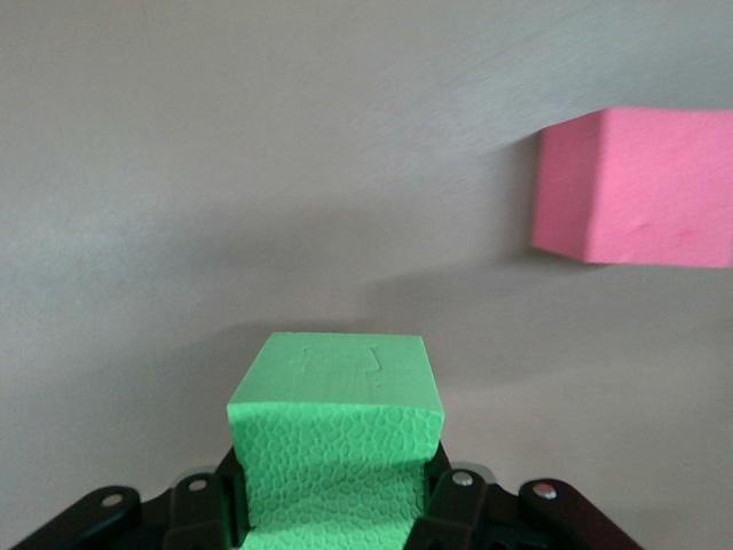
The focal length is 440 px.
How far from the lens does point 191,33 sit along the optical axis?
0.704 ft

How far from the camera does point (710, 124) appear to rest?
16.8 cm

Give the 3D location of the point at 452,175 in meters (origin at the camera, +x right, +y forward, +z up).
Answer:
(0.043, 0.228, 0.052)

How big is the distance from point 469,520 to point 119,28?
0.838 feet

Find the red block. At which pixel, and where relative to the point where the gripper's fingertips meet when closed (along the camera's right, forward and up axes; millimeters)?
[636,190], offset (116, 9, 94)

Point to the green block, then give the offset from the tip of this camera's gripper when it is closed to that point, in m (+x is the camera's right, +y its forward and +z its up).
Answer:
(337, 441), offset (0.002, -0.043, 0.015)

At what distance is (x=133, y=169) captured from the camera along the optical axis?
0.227m

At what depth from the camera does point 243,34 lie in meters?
0.215

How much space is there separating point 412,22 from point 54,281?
0.756ft

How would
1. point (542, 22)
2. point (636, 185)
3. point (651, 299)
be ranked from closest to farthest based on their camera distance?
point (636, 185)
point (542, 22)
point (651, 299)

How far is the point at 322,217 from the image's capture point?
0.231 metres

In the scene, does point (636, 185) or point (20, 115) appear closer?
point (636, 185)

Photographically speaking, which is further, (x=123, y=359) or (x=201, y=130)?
(x=123, y=359)

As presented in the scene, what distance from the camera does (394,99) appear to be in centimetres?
22.0

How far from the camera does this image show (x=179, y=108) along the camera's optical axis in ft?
0.725

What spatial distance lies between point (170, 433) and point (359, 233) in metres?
0.159

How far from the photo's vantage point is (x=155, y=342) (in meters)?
0.244

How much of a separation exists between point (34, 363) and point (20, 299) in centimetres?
3.7

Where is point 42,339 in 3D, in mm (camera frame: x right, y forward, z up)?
(-181, 243, -35)
